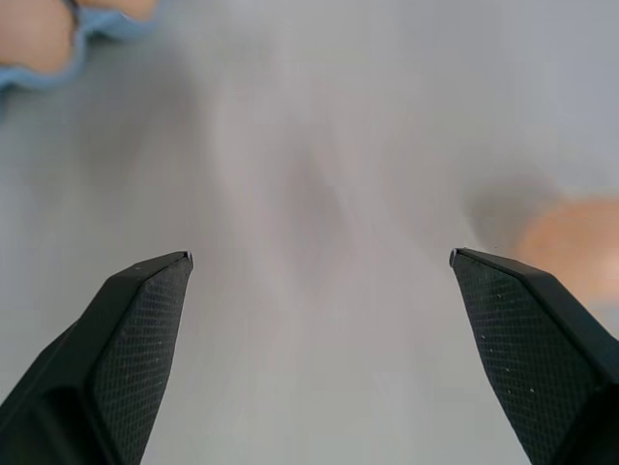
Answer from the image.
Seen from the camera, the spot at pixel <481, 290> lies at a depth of 9 centimeters.
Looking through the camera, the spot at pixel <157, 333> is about 8 centimeters away.
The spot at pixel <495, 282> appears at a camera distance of 8 centimeters.
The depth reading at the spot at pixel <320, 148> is 19 centimeters.
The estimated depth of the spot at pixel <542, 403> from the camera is 7 centimeters.
